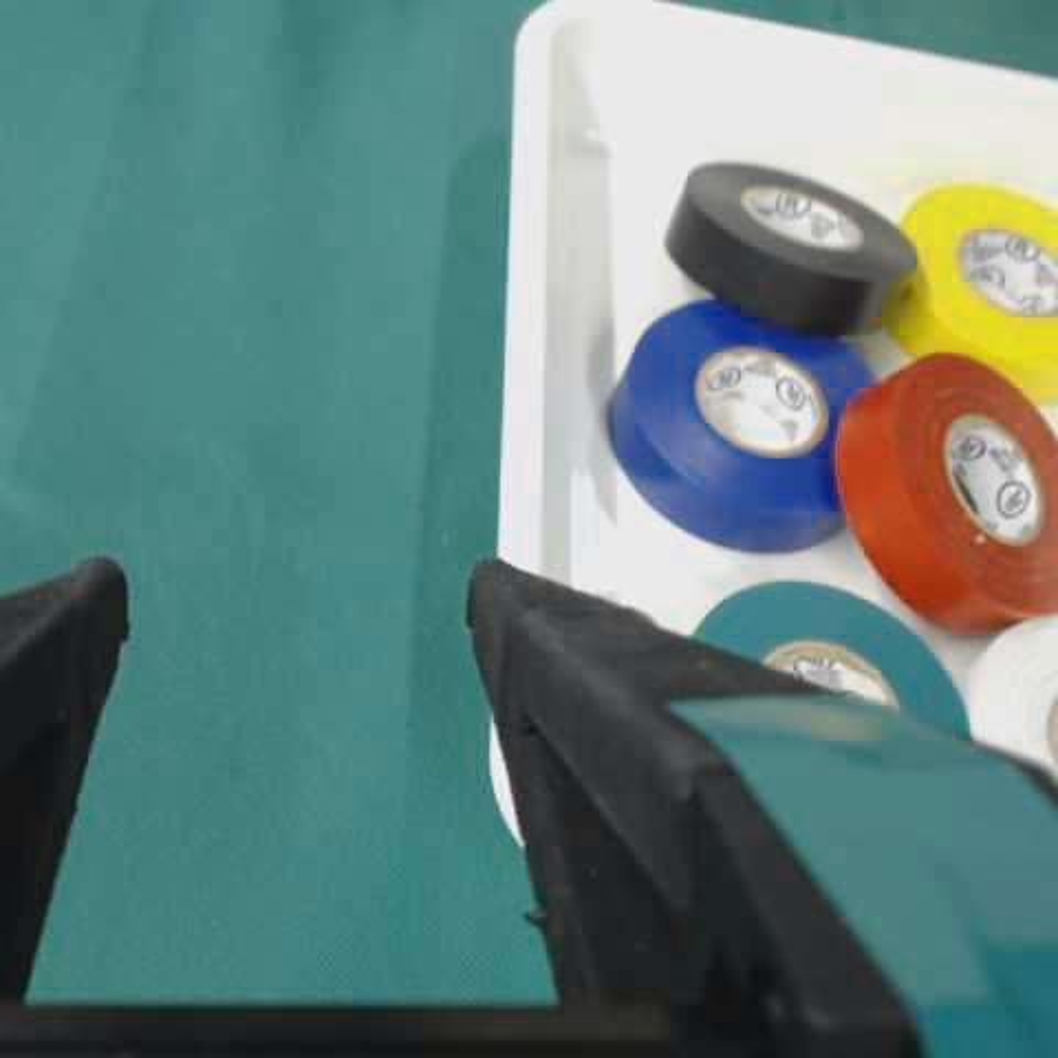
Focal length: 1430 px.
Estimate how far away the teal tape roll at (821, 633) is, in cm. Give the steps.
Real size ≈ 5.9 cm
Edges: (728, 599), (952, 684)
Apparent size = sqrt((952 - 728)^2 + (684 - 599)^2) = 240 px
Depth = focal length * real size / apparent size = 1430 * 5.9 / 240 = 35.2 cm
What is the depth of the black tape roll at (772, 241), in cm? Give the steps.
Real size ≈ 6.4 cm
Edges: (678, 209), (895, 290)
Apparent size = sqrt((895 - 678)^2 + (290 - 209)^2) = 232 px
Depth = focal length * real size / apparent size = 1430 * 6.4 / 232 = 39.4 cm
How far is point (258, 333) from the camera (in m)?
0.406
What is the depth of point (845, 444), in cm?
37.6
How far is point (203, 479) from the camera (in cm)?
37.8
